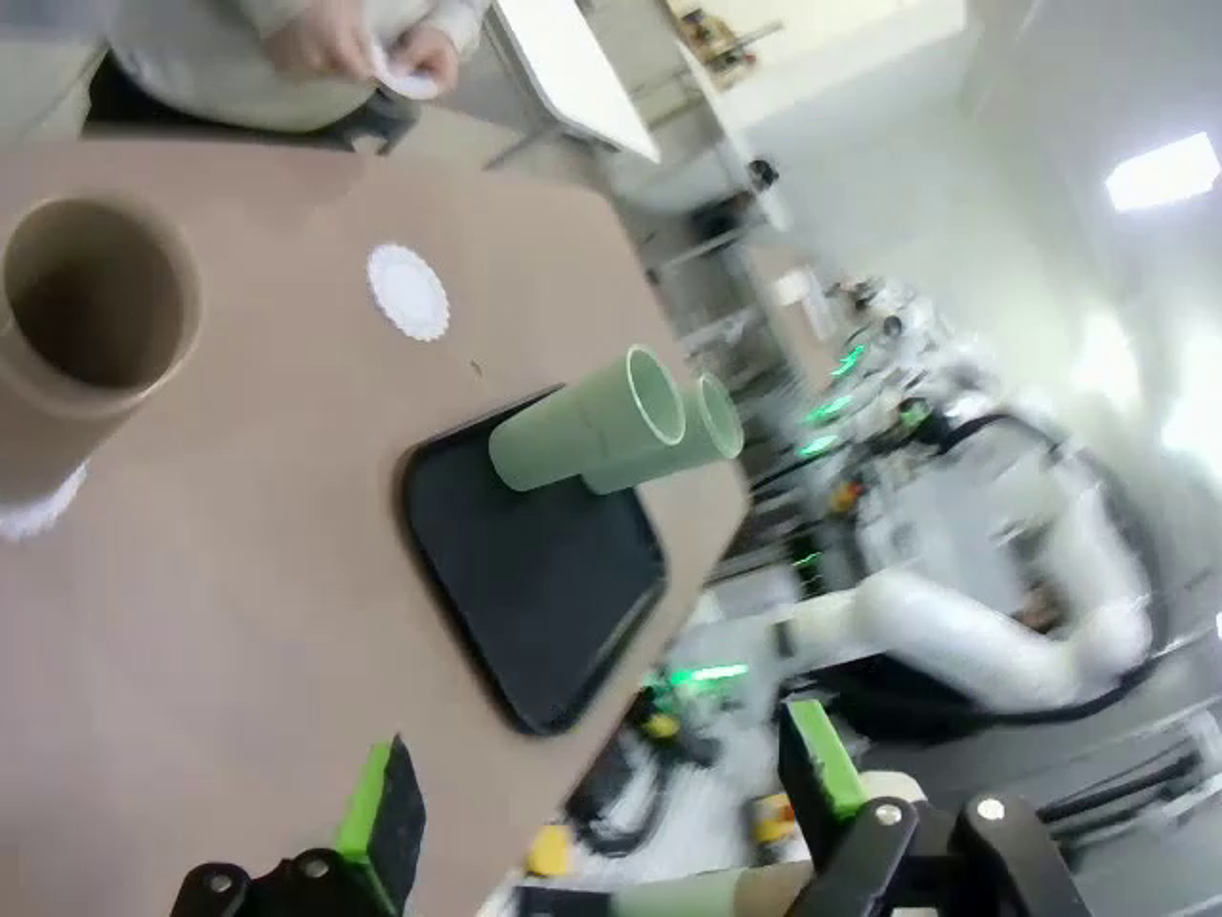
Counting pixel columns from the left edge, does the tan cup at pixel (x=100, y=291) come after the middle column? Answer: no
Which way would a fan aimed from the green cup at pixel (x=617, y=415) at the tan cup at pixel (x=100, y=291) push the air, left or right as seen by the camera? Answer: left
